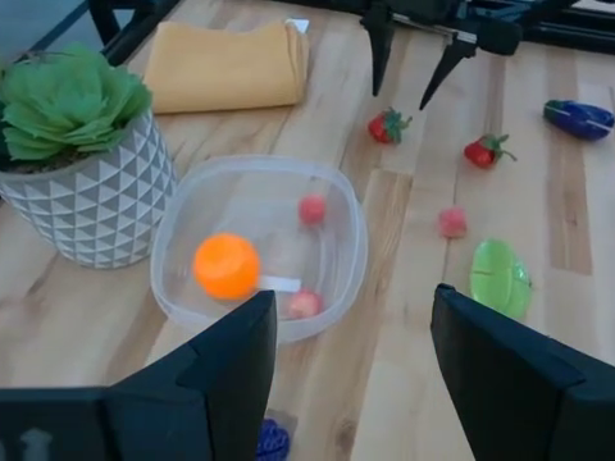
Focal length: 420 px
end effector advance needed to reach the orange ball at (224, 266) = 0.201 m
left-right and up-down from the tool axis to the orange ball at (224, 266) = left: 0.080 m, then down: 0.080 m
